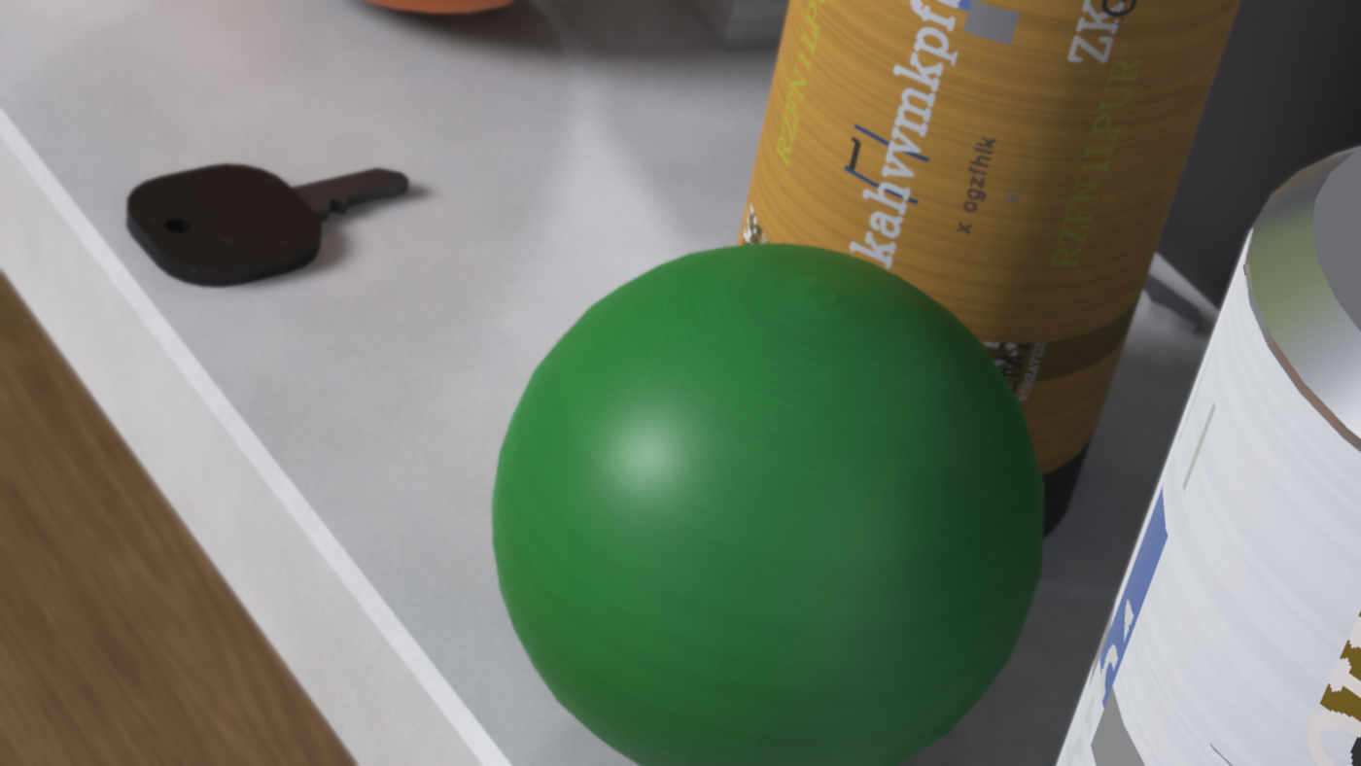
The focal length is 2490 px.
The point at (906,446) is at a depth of 27.4 cm.
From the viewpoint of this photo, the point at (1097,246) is 32.5 cm away.
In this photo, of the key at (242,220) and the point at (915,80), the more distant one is the key at (242,220).
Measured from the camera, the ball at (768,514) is 26.9 cm away.
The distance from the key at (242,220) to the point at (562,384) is 11.8 cm.
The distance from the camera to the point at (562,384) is 28.6 cm.
